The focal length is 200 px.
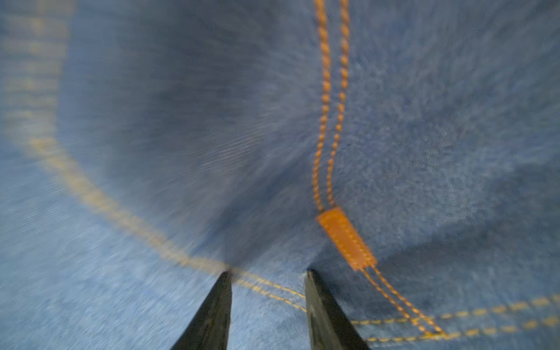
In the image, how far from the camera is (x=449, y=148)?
0.211ft

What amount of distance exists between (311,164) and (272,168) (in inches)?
0.59

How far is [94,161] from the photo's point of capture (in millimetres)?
79

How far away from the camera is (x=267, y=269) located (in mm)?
108

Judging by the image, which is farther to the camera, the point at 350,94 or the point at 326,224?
the point at 326,224

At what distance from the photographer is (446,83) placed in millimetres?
58

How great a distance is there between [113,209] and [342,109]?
104mm

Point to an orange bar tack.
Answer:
(344, 239)

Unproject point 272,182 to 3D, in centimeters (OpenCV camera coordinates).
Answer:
(0.1, 0.4, 7.8)

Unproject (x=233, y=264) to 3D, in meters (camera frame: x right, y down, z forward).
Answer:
(-0.019, 0.048, 0.107)

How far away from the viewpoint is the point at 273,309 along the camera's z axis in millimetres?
118

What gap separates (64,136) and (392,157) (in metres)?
0.121

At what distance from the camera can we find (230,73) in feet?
0.207

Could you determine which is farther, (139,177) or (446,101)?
(139,177)

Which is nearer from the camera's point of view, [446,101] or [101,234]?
[446,101]

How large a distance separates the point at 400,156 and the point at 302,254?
65 millimetres

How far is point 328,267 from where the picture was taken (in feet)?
0.351

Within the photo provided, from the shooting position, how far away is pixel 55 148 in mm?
75
